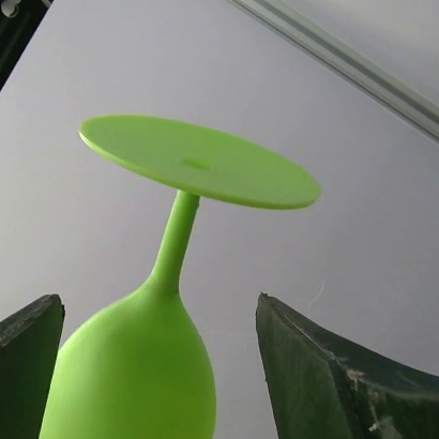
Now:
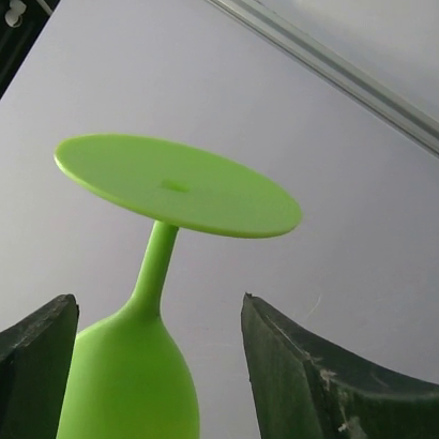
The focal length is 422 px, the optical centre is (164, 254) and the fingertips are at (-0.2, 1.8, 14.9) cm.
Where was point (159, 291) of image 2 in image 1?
[178, 268]
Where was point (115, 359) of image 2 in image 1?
[131, 339]
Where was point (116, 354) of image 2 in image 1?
[133, 334]
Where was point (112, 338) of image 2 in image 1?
[130, 318]
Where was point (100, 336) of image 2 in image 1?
[116, 317]
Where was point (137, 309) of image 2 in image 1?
[157, 287]
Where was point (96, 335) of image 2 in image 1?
[112, 316]
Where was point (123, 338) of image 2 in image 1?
[141, 317]
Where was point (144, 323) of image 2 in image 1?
[162, 301]
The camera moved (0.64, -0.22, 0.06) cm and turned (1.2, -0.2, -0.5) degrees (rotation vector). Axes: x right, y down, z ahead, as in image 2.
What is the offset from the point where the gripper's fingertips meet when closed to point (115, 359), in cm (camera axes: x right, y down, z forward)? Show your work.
In image 1: (131, 339)
Lens distortion: small
Corrected for the turn = (131, 339) rotated by (-1.2, 0.2, 0.5) degrees = (132, 348)
Shift in x = 132 - 115 = 17 px
Pixels from centre = 132 - 164 = -32 px
Depth = (focal length · move right - pixels from centre · move ahead) / shift = (422 · 0.64 - (-32) · 0.06) / 17 = (270.08 - (-1.92)) / 17 = 272 / 17 = 16.0 cm
Right of the camera = (x - centre x) · depth / focal length = (115 - 164) · 16.0 / 422 = -1.9 cm
Down from the camera = (y - centre y) · depth / focal length = (359 - 254) · 16.0 / 422 = 4.0 cm
Offset = (right, down, depth) - fingertips = (-1.9, 4.0, 16.0) - (-0.2, 1.8, 14.9) = (-1.7, 2.2, 1.1) cm
If I closed now, would that point be between the fingertips? no
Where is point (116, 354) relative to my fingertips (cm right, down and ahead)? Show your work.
In image 1: (133, 334)
Lens distortion: small
Corrected for the turn = (133, 334) rotated by (-1.2, 0.2, 0.5) degrees = (134, 343)
Shift in x = 134 - 116 = 18 px
Pixels from centre = 134 - 164 = -30 px
Depth = (focal length · move right - pixels from centre · move ahead) / shift = (422 · 0.64 - (-30) · 0.06) / 18 = (270.08 - (-1.8)) / 18 = 271.88 / 18 = 15.1 cm
Right of the camera = (x - centre x) · depth / focal length = (116 - 164) · 15.1 / 422 = -1.7 cm
Down from the camera = (y - centre y) · depth / focal length = (354 - 254) · 15.1 / 422 = 3.6 cm
Offset = (right, down, depth) - fingertips = (-1.7, 3.6, 15.1) - (-0.2, 1.8, 14.9) = (-1.5, 1.8, 0.2) cm
If I closed now, would that point be between the fingertips? maybe
